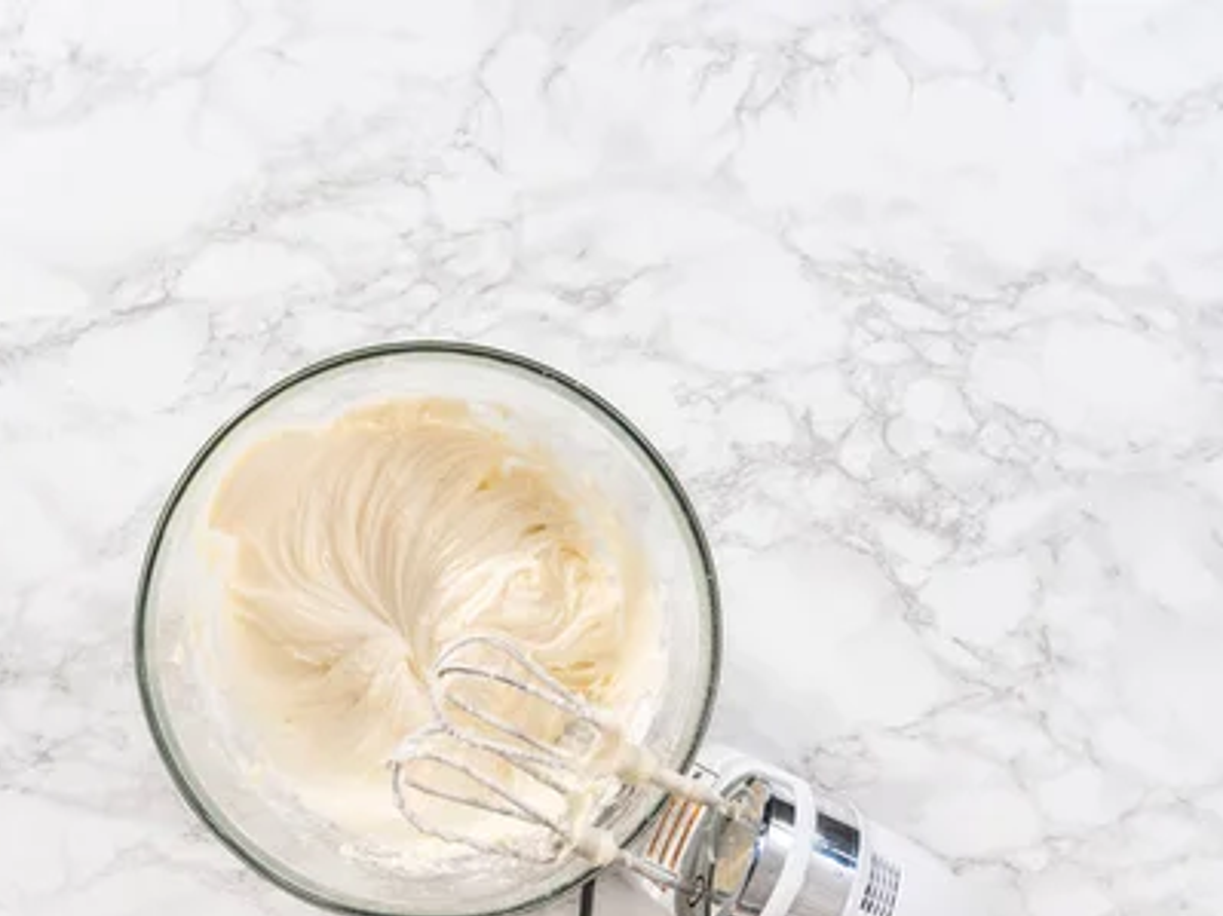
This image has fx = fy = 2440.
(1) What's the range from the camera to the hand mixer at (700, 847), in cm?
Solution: Approximately 109.2 cm.
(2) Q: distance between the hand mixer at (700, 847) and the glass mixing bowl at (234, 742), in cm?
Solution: About 21.6 cm apart.
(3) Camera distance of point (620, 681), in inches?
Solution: Estimated at 43.4 in.
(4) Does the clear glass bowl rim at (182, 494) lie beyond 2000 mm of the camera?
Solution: no
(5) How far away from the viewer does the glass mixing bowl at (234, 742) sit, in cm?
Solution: Around 111.7 cm.
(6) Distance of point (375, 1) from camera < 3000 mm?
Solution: yes
